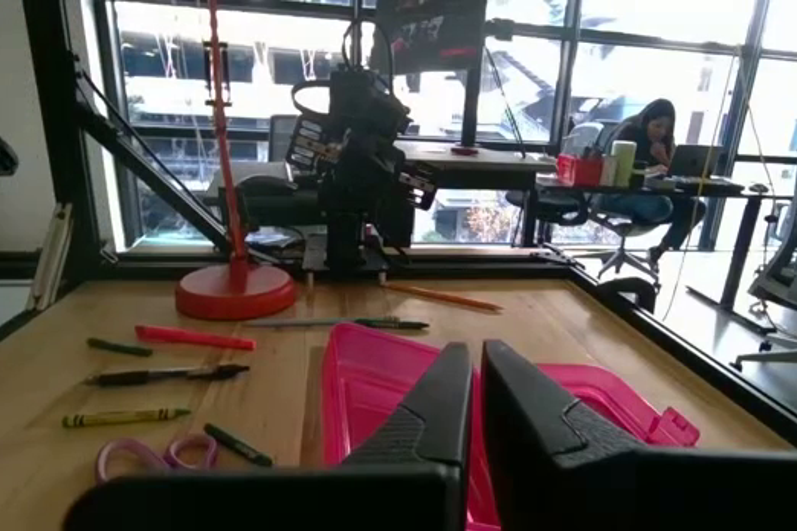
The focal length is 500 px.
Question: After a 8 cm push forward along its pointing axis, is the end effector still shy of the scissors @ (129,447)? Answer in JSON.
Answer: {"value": true}

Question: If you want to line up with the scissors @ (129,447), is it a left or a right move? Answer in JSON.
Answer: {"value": "left"}

